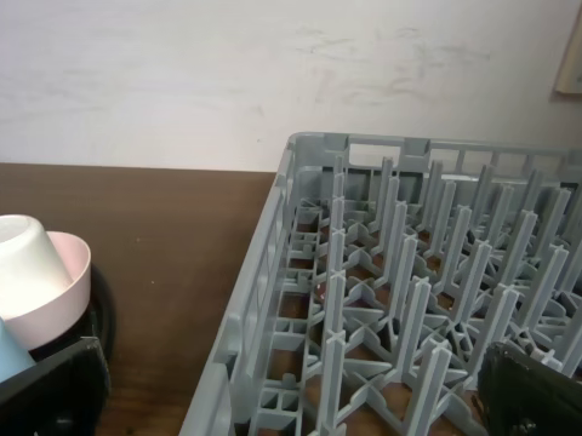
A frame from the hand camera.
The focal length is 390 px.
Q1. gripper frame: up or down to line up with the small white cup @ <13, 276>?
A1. down

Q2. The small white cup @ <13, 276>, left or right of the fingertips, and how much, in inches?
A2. left 8.4 inches

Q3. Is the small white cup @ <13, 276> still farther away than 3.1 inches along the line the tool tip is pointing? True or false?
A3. true

